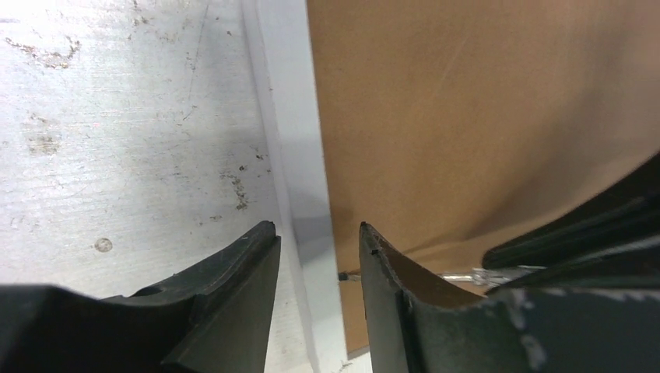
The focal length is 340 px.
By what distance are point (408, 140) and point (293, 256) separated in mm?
78

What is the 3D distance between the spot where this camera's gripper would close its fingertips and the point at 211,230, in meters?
0.052

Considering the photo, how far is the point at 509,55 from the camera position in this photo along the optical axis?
165 millimetres

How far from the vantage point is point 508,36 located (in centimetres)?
16.2

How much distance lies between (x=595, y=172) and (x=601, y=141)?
23 mm

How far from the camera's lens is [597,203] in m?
0.154

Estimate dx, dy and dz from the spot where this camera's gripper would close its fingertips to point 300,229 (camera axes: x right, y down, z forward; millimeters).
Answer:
(-7, 0, 0)

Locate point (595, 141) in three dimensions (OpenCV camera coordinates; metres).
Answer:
(0.171, -0.032, 0.213)

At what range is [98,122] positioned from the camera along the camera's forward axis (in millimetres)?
127

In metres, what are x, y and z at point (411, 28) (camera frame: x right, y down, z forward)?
(0.036, -0.070, 0.145)

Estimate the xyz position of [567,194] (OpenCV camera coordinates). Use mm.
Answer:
(159, 3, 222)

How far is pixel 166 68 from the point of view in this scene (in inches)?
5.08

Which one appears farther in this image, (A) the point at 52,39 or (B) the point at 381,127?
(B) the point at 381,127

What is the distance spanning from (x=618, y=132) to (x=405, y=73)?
0.173m

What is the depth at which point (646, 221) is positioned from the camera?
0.143m

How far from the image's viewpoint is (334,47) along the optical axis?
13.7cm

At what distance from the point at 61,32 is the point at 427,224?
176 millimetres

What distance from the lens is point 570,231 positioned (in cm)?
15.6

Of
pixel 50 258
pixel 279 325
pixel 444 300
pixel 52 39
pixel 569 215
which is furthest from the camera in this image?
pixel 279 325

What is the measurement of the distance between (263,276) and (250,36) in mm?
92

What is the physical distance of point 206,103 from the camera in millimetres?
139

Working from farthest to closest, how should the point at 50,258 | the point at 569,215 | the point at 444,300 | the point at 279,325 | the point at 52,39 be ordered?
1. the point at 279,325
2. the point at 569,215
3. the point at 50,258
4. the point at 52,39
5. the point at 444,300

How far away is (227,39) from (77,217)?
9.5 cm

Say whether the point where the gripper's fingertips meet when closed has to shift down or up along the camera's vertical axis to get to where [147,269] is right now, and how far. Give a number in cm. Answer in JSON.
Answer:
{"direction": "down", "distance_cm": 2.0}

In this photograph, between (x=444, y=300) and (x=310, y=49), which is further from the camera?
(x=310, y=49)

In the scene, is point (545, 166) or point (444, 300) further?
point (545, 166)

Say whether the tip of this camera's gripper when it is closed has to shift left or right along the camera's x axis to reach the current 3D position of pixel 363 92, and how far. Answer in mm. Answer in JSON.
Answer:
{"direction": "right", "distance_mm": 20}
